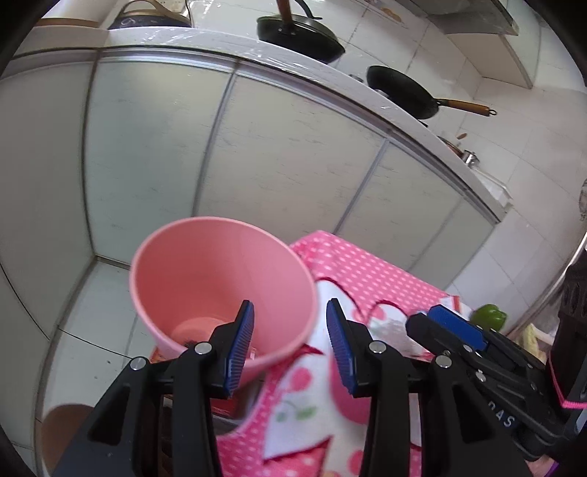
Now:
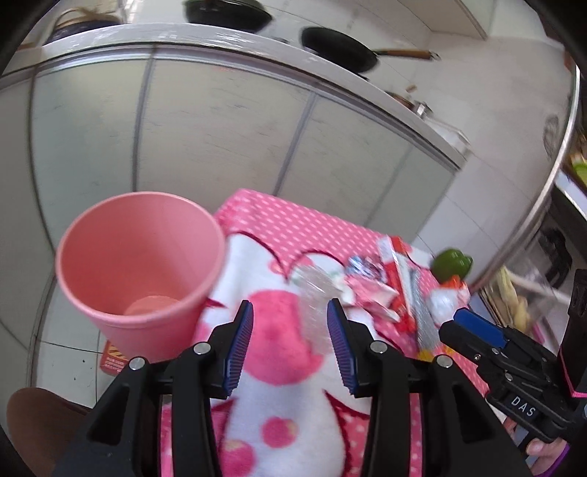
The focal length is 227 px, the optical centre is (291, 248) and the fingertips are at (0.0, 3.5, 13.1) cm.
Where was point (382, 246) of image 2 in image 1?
[443, 302]
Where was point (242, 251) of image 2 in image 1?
[327, 296]
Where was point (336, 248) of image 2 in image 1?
[401, 299]
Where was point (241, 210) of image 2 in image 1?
[323, 254]
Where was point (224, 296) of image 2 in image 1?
[321, 343]
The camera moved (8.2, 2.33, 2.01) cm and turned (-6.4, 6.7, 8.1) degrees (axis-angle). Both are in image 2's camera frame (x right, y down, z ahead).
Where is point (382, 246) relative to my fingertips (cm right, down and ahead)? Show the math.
Match in image 1: (443, 302)
Lens distortion: too large to triangulate
Estimated depth ≈ 29.2 cm
Right of the camera ≈ 12.3 cm
Down from the camera ≈ -0.4 cm
From the fingertips = (right, down, depth) − fingertips = (12.3, -0.4, 29.2) − (0.0, 3.5, 13.1) = (12.3, -3.9, 16.1) cm
Between the fingers? no
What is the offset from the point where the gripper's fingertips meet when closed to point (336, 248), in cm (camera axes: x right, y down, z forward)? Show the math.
Match in image 1: (401, 299)
Lens distortion: too large to triangulate
Estimated depth ≈ 35.9 cm
Right of the camera ≈ 7.3 cm
Down from the camera ≈ -0.1 cm
From the fingertips = (right, down, depth) − fingertips = (7.3, -0.1, 35.9) − (0.0, 3.5, 13.1) = (7.3, -3.6, 22.8) cm
Between the fingers? no
